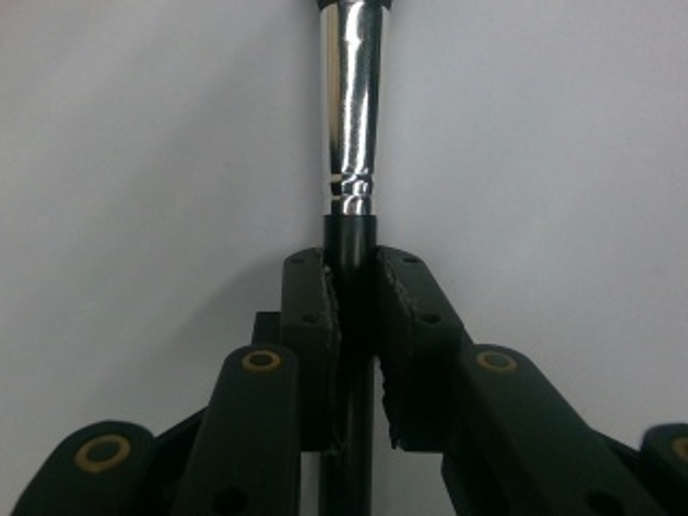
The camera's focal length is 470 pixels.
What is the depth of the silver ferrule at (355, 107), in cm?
9.2
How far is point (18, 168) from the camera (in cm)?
11.6
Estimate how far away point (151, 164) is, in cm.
11.4
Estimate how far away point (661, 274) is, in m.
0.110
